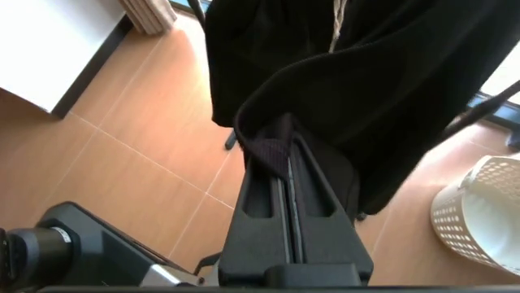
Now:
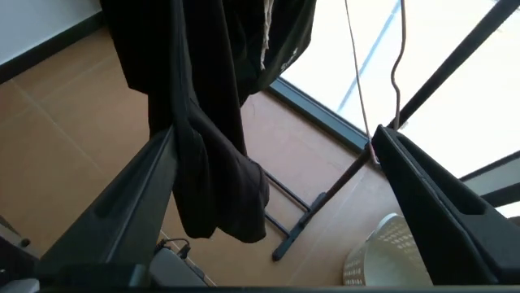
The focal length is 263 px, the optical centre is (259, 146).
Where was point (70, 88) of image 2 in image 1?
[120, 105]
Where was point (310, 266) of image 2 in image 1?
[396, 219]
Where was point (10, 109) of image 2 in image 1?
[80, 139]
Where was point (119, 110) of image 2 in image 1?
[170, 114]
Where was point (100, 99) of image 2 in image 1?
[150, 108]
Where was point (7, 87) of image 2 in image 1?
[70, 120]
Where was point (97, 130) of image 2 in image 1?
[158, 138]
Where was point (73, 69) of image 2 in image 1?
[116, 86]
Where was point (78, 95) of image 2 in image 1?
[130, 110]
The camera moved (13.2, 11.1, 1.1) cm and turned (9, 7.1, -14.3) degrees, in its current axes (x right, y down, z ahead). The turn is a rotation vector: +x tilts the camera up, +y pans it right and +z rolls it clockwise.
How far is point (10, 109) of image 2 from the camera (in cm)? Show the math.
Same point in image 1: (80, 139)
Lens distortion: too large to triangulate
Depth ≈ 151.9 cm
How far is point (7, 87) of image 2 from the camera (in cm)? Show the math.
Same point in image 1: (70, 120)
Lens distortion: too large to triangulate
Depth ≈ 158.5 cm
